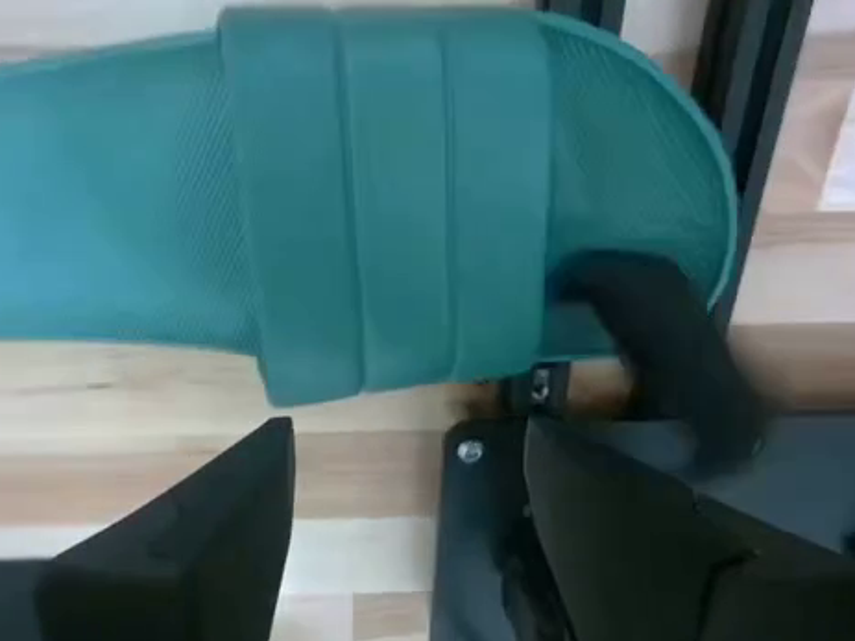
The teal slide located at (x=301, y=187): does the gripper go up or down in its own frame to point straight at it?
The gripper should go up.

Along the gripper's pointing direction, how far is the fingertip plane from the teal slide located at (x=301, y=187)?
Around 47 millimetres forward.

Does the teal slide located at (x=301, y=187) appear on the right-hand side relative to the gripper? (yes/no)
No

